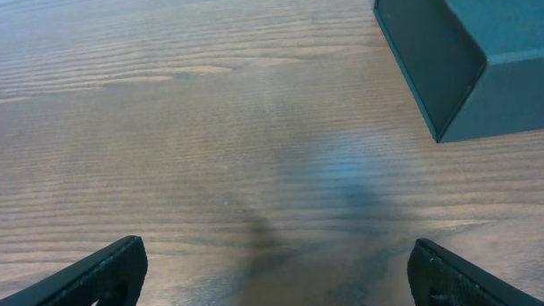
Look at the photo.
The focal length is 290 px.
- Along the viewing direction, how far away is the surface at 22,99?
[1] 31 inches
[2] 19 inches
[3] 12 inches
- [3] 12 inches
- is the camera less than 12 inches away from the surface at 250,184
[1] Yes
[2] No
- [1] Yes
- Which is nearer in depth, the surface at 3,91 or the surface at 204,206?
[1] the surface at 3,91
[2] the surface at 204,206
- [2] the surface at 204,206
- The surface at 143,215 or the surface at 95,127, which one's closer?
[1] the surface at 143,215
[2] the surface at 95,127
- [1] the surface at 143,215
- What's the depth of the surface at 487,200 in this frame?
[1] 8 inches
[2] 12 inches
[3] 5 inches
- [1] 8 inches
